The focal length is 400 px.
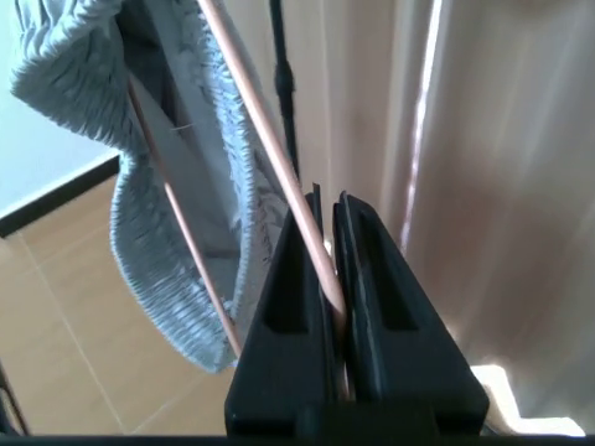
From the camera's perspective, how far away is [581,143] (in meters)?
0.530

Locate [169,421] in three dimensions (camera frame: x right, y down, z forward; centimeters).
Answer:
(-36.4, 56.5, 113.2)

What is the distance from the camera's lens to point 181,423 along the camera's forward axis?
1.123 meters

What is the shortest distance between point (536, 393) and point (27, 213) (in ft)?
6.660

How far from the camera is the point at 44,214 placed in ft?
5.889

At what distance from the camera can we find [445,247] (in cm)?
86.6

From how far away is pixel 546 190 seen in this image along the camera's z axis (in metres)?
0.617

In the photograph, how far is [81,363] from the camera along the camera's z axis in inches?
51.27

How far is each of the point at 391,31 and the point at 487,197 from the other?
1.090 feet

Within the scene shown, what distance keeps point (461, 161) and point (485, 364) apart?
629mm

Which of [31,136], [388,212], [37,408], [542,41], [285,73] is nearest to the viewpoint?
[542,41]

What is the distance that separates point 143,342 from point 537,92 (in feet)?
4.146

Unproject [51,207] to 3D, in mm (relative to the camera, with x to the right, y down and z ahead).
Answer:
(-1130, -71, 1838)

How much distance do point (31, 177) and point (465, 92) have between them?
186.8 centimetres

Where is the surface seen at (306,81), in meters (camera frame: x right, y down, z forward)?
(0.019, -0.295, 0.835)

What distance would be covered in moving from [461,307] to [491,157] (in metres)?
0.462

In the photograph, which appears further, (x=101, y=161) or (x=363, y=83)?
(x=101, y=161)

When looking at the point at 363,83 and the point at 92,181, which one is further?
the point at 92,181

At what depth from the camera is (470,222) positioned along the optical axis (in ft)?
2.542

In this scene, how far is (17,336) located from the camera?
141.1cm

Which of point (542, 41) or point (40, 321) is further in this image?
point (40, 321)

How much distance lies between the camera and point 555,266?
2.243 feet

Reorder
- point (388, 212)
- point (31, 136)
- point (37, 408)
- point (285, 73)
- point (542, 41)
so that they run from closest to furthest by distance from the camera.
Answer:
point (542, 41), point (285, 73), point (388, 212), point (37, 408), point (31, 136)
